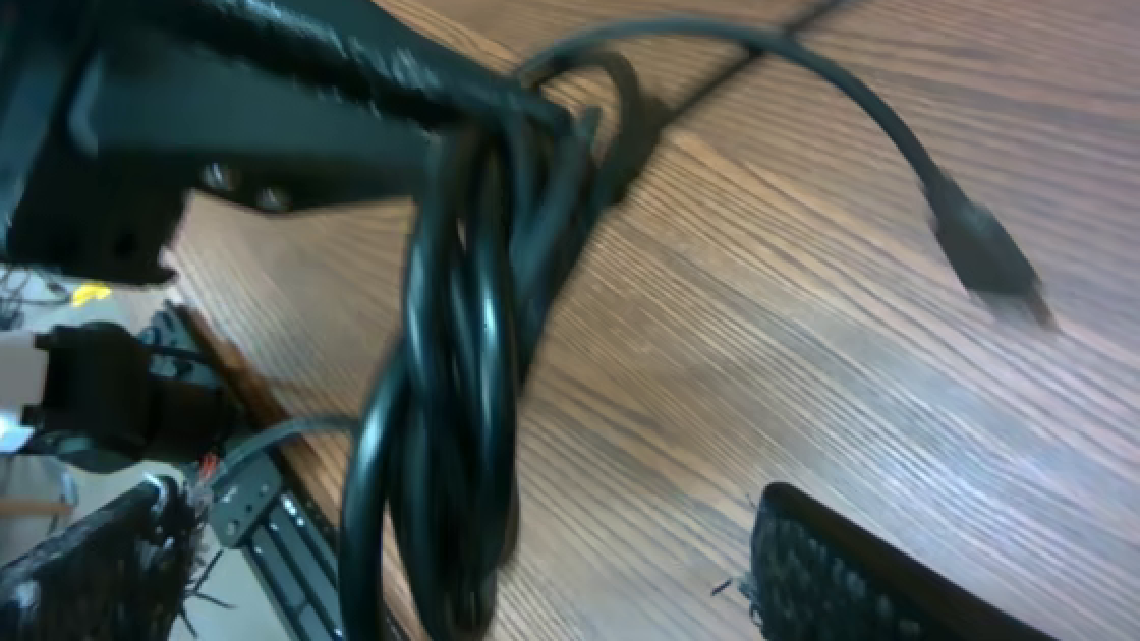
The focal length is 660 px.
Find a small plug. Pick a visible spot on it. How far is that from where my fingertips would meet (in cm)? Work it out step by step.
Where the fingertips would meet: pixel (480, 513), depth ≈ 9.5 cm
Small plug: pixel (992, 267), depth ≈ 33.6 cm
Forward = object depth − fingertip depth = 33.6 − 9.5 = 24.1 cm
Right of the fingertips ≈ 26.2 cm
Down from the fingertips ≈ -3.7 cm
Distance = √(forward² + right² + down²) = √(24.1² + 26.2² + (-3.7)²) = 35.8 cm
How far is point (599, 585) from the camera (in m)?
0.372
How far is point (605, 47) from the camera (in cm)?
49.7
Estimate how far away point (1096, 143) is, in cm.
33.4
